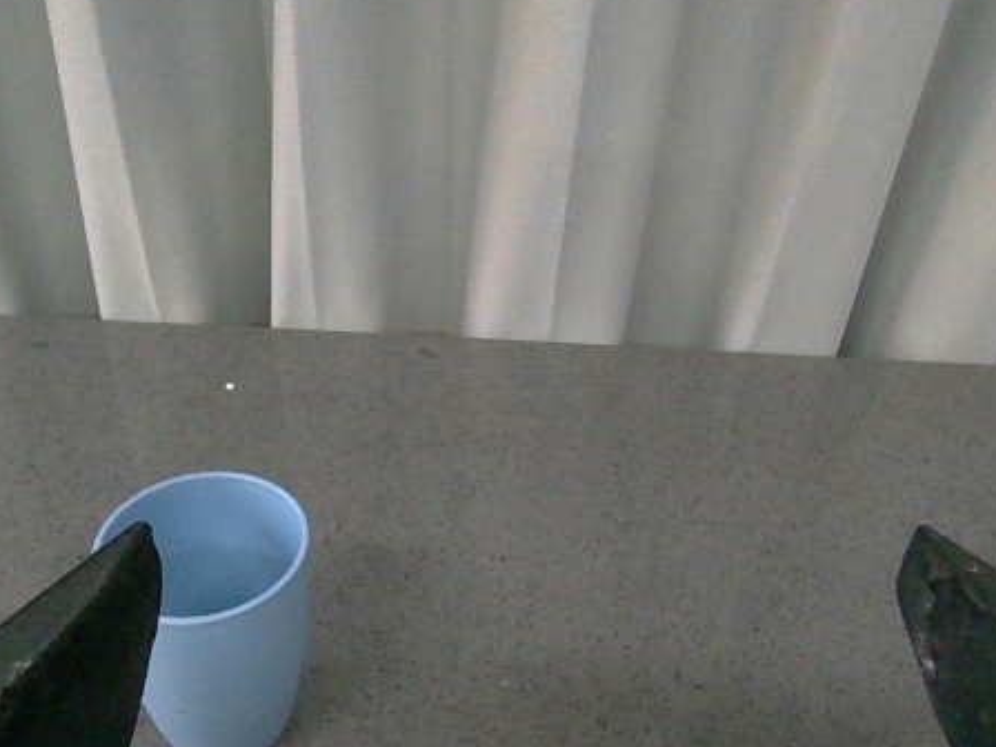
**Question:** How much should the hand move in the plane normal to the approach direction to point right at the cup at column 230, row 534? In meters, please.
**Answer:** left by 0.098 metres, down by 0.180 metres

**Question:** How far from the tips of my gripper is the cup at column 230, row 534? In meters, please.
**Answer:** around 0.297 metres

